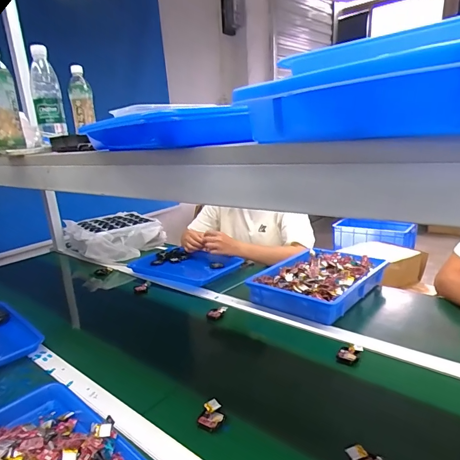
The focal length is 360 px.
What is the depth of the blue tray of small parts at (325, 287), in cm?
99.4
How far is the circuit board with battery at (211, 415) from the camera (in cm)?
57.9
